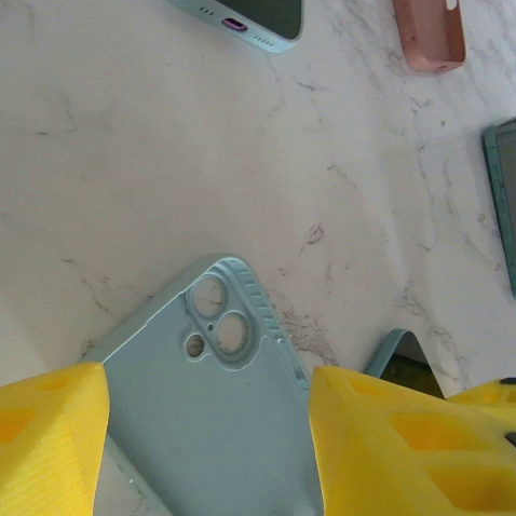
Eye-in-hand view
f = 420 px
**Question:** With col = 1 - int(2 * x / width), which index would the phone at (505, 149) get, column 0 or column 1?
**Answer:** column 0

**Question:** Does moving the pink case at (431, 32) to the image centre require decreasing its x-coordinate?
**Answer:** yes

